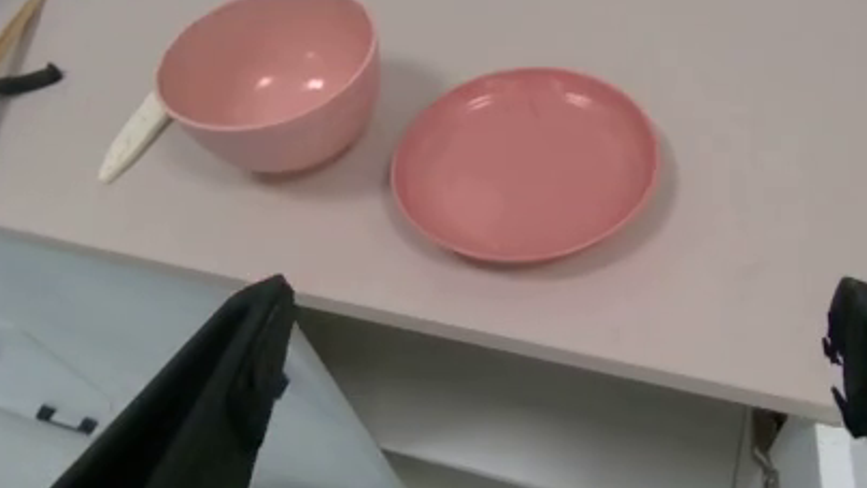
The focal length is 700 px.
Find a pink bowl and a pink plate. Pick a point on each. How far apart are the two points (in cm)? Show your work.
Pink bowl: at (265, 76), depth ≈ 50.8 cm
Pink plate: at (523, 162), depth ≈ 47.1 cm
Offset across the image ≈ 20.0 cm
Depth offset = 50.8 - 47.1 = 3.7 cm
Distance = sqrt(offset across the image^2 + depth offset^2) = sqrt(20.0^2 + 3.7^2) = 20.3 cm
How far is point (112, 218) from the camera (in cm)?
48.0
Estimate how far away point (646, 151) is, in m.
0.441
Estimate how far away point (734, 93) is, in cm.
48.4
